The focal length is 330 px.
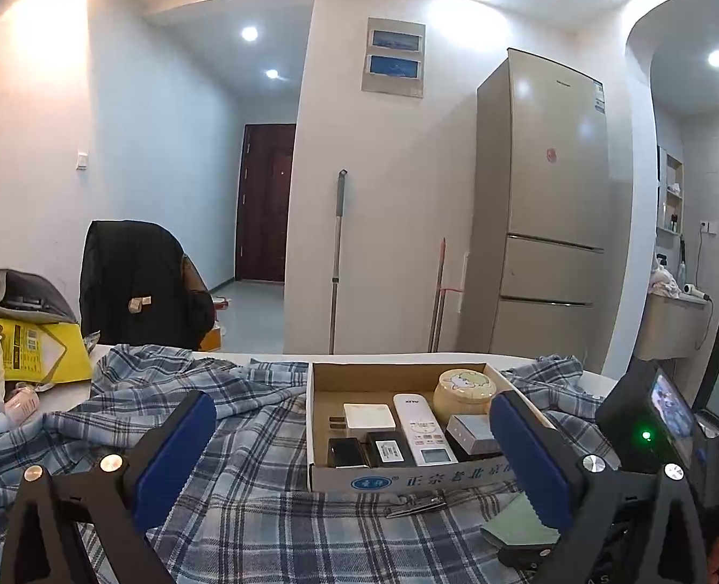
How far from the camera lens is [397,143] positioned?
1567 mm

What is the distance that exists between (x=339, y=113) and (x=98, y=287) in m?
1.421

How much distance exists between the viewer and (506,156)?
116.6 cm

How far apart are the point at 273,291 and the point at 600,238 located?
3.512m

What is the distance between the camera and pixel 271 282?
4364mm

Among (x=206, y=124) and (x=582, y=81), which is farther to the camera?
(x=206, y=124)

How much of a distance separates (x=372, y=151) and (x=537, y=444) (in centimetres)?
168.2

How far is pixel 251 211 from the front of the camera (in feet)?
13.733

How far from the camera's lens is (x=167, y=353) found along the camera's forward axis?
17.42 inches

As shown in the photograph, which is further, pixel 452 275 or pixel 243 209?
pixel 243 209

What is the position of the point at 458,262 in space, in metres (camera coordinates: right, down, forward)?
(0.520, -0.154, 1.686)

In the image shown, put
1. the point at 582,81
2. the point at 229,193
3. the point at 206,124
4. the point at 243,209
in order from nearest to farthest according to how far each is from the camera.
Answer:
the point at 582,81
the point at 206,124
the point at 229,193
the point at 243,209

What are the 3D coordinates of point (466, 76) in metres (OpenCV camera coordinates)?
(0.597, -1.192, 1.475)

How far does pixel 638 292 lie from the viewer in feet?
4.237

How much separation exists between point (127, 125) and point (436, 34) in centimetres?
205.8

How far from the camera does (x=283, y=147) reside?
4.003 meters

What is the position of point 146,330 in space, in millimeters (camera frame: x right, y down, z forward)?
(-894, 160, 1174)

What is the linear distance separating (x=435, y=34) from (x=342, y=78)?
621 millimetres

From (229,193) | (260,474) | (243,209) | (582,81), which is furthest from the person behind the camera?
(243,209)

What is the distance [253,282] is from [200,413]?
4487 mm

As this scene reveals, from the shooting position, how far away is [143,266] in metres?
1.173

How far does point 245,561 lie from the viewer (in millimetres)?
154

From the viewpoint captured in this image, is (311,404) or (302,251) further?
(302,251)
